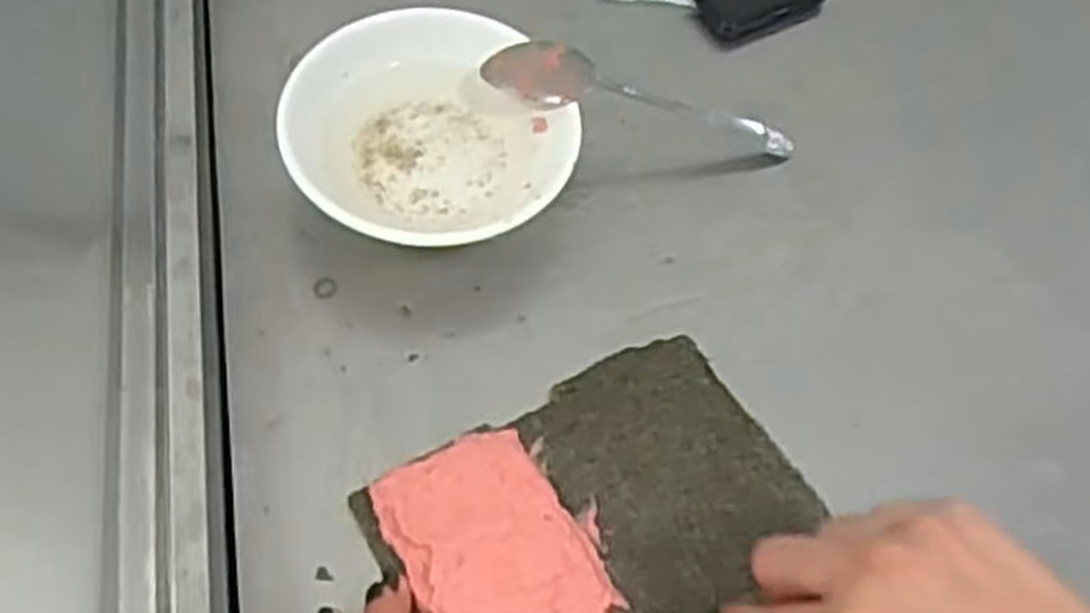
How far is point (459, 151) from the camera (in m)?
0.514
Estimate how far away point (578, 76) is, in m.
0.550
